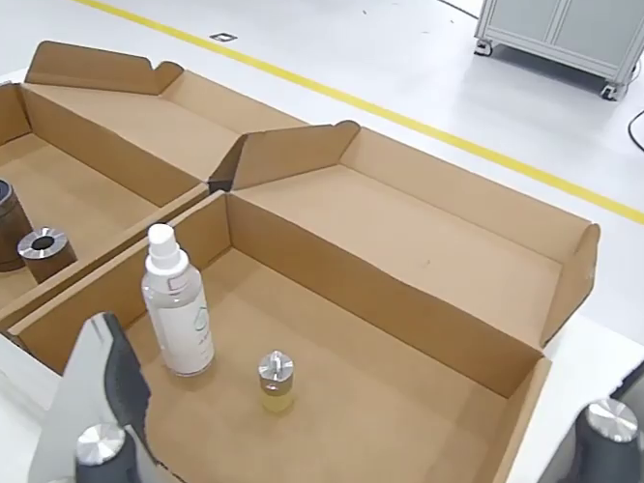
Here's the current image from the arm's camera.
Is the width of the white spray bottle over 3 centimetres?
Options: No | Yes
Yes
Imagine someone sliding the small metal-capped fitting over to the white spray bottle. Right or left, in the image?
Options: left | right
left
